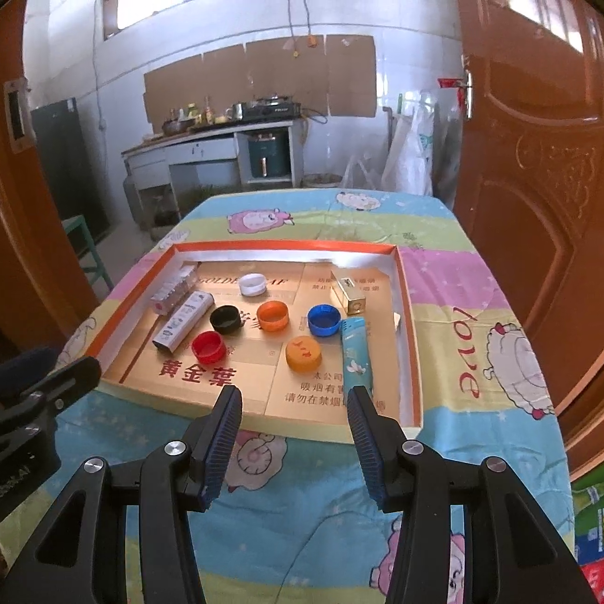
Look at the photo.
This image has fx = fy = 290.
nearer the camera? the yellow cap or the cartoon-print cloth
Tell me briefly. The cartoon-print cloth sits closer.
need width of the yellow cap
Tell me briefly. Looks like 3 cm.
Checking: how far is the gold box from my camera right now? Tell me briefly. It's roughly 27 cm from the lens.
